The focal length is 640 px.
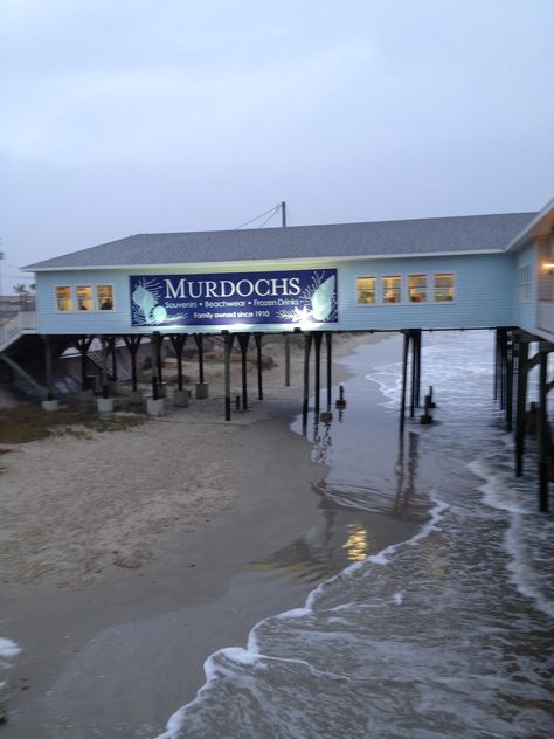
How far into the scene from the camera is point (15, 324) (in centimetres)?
2538

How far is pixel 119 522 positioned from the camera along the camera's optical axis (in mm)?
12898

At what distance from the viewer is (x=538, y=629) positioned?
30.0 ft

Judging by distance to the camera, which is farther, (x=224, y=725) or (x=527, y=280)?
(x=527, y=280)

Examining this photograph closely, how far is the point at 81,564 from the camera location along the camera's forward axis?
10875 millimetres

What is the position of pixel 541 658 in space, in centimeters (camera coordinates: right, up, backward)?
(350, -383, -842)

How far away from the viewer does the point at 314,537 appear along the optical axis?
41.0 ft

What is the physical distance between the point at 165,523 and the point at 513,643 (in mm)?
6959

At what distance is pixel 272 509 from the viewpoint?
14.1 m

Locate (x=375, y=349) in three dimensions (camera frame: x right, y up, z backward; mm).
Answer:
(10267, 2126, -66125)

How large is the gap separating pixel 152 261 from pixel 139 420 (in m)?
5.93

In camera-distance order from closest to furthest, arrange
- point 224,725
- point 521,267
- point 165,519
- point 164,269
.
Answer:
point 224,725
point 165,519
point 521,267
point 164,269

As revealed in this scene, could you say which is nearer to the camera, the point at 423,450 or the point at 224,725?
the point at 224,725

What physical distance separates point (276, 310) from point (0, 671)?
16.5m

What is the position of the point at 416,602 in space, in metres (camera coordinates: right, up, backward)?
(2.16, -3.61, -9.84)

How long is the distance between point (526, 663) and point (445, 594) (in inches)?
75.3

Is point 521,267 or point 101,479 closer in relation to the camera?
point 101,479

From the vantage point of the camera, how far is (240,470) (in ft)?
56.6

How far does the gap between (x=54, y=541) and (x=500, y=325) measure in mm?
15657

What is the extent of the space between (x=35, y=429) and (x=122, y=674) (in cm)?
1505

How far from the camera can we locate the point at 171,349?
1818 inches

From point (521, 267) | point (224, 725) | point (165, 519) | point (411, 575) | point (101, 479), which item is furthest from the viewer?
point (521, 267)

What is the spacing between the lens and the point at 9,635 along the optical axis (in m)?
8.63
